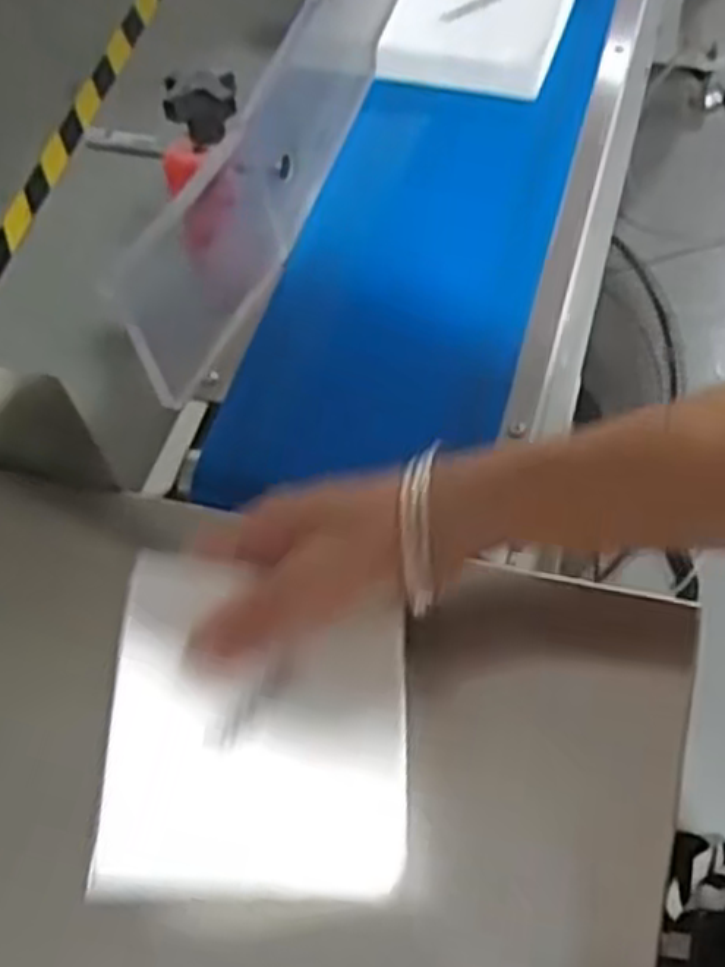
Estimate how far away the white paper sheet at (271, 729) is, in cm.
42.0
